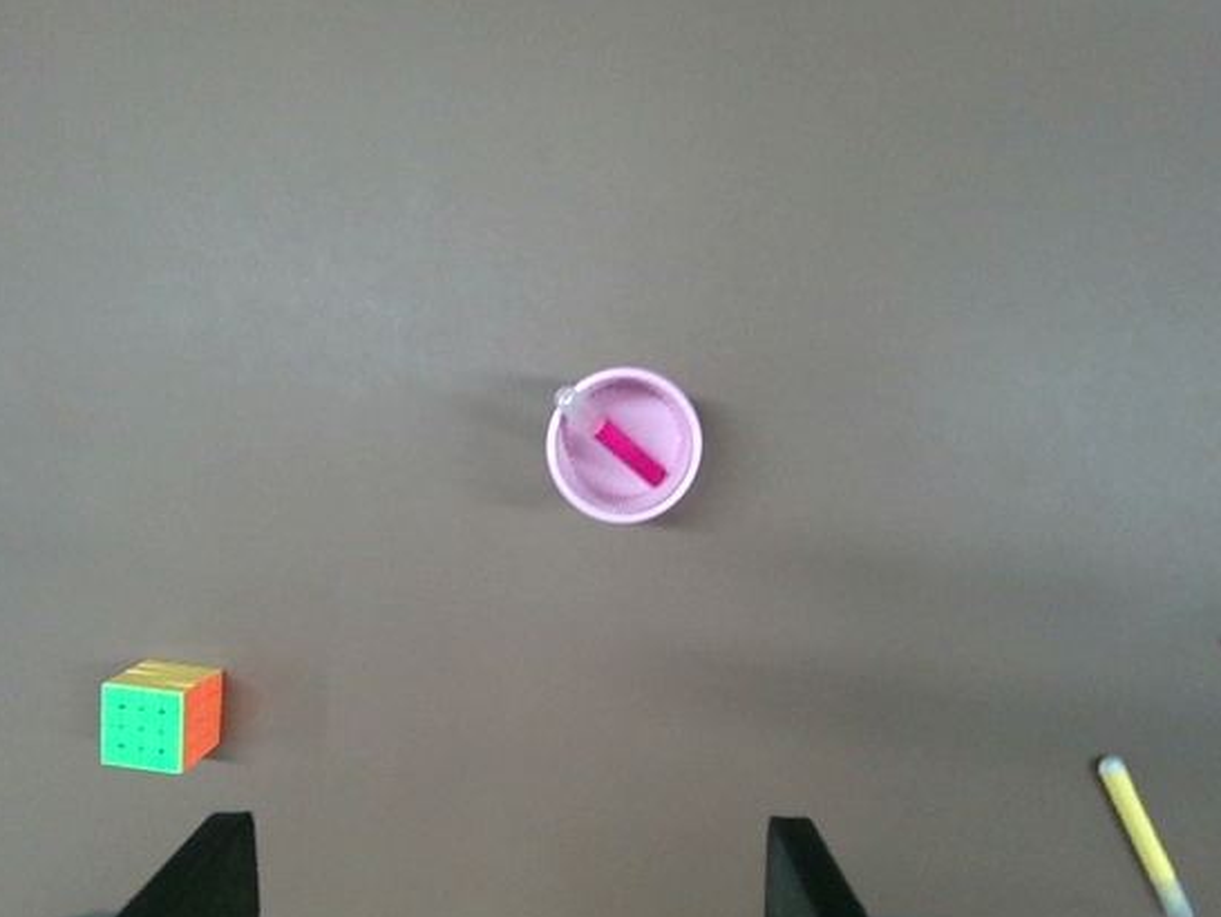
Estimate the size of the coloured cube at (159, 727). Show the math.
Actual span ≈ 7.6 cm
Edges: (157, 770), (163, 663)
Span in the image = √((163 - 157)² + (770 - 663)²) = 107 px
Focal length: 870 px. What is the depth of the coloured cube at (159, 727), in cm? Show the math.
Depth = focal length × actual span / span in the image = 870 × 7.6 / 107 = 61.8 cm
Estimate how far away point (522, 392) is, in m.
0.600
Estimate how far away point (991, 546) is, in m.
0.593
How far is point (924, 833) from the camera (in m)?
0.627
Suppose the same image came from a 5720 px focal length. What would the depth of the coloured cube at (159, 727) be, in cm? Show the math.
Depth = focal length × actual span / span in the image = 5720 × 7.6 / 107 = 406.3 cm
